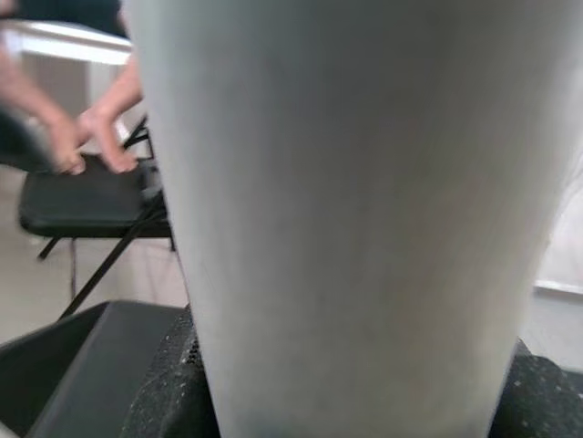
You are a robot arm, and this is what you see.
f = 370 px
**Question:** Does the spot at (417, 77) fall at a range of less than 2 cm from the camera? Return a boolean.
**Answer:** false

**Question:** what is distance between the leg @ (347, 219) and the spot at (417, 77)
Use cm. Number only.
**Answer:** 1.8

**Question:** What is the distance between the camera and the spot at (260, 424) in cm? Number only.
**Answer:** 6.2

